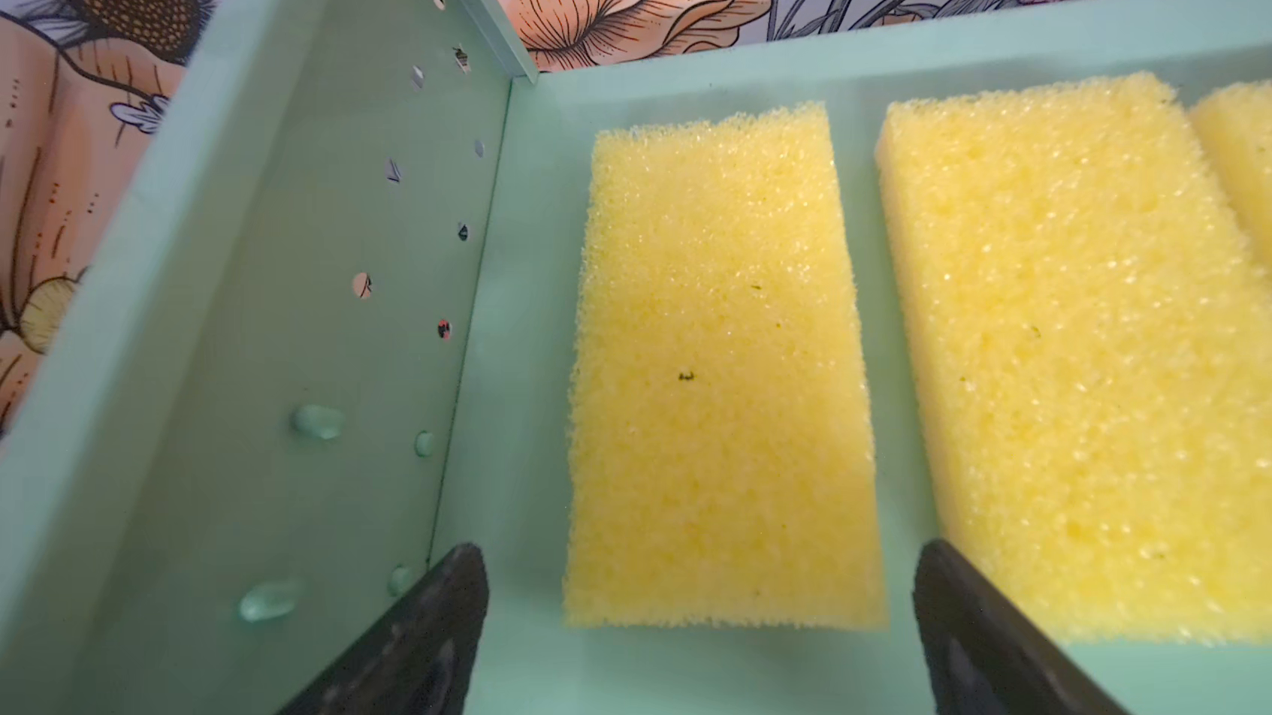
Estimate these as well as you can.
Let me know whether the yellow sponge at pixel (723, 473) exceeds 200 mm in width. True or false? False
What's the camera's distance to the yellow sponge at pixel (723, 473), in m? Around 0.109 m
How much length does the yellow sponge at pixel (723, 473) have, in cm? Around 11.3 cm
